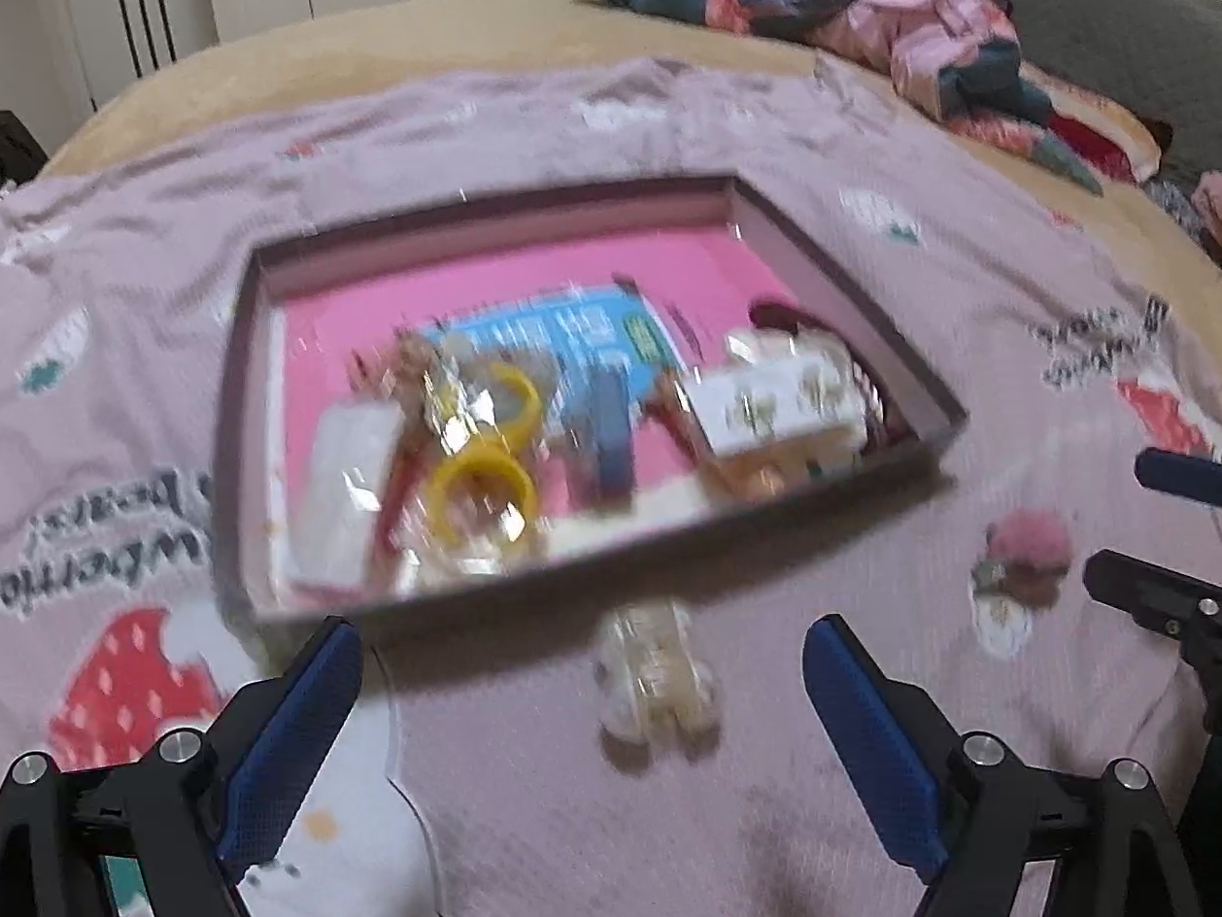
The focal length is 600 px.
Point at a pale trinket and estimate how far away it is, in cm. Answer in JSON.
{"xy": [659, 675], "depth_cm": 16.1}
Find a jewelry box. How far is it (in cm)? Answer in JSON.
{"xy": [810, 266], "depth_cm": 30.8}
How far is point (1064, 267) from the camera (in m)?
0.36
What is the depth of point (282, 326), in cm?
29.0
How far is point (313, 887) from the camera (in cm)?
13.5
